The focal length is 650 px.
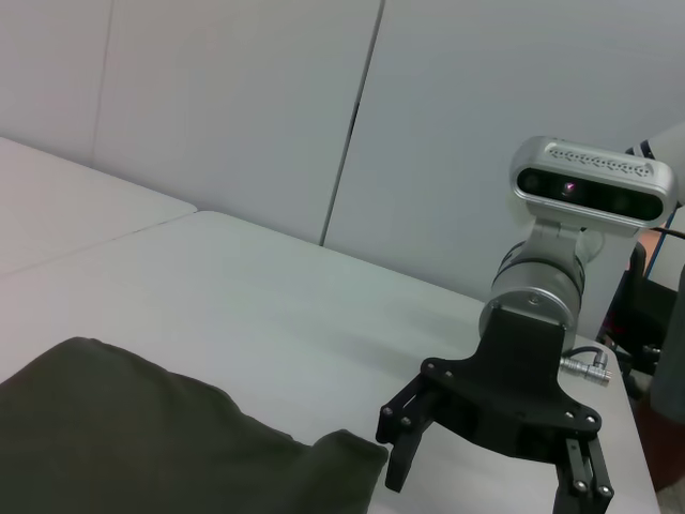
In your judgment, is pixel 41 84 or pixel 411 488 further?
pixel 41 84

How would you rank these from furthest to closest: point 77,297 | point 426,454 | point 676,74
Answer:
point 676,74, point 77,297, point 426,454

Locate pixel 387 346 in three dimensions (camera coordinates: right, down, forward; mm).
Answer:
(53, 87, 662)

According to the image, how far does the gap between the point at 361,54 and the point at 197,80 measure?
0.782ft

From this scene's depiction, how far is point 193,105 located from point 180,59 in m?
0.064

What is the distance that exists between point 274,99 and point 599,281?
0.497 metres

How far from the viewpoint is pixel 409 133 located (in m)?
0.863

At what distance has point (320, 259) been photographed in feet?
2.852

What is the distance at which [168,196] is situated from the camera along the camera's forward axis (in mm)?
971

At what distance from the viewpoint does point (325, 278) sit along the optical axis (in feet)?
2.636

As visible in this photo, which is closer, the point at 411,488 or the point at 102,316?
the point at 411,488

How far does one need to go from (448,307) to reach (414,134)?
0.764ft

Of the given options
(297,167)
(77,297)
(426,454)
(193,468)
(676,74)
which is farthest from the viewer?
(297,167)

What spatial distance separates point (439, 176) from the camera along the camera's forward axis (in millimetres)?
866

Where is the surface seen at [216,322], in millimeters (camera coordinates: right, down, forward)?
(-112, 58, 616)

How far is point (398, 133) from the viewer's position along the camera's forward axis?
86.6cm

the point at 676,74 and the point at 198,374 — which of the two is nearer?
the point at 198,374

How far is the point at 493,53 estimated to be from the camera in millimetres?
812

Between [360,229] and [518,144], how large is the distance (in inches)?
9.36

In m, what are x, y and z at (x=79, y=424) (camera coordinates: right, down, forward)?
(-0.164, 0.105, 0.423)

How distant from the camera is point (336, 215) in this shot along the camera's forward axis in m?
0.917

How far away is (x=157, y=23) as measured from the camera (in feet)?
3.005
